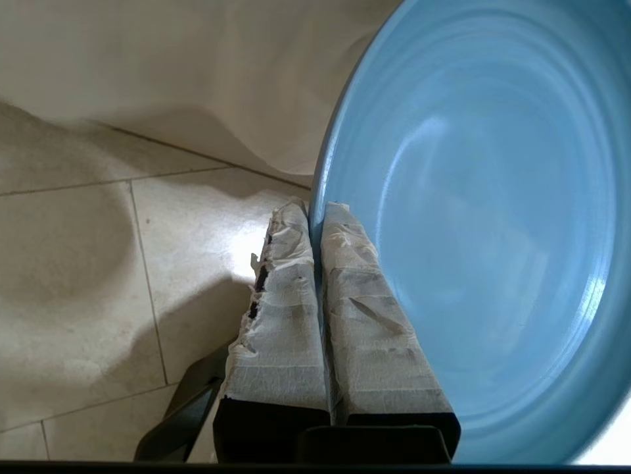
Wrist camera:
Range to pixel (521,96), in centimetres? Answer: 17.7 cm, roughly.
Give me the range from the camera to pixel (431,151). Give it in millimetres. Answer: Pixel (431,151) sits about 164 mm away.
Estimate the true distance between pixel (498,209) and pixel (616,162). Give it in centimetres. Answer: roughly 6.4 cm
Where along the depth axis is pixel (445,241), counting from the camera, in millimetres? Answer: Close to 174 mm.
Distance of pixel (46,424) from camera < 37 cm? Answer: No.
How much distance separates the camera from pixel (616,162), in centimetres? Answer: Pixel (616,162) sits about 20.0 cm away.
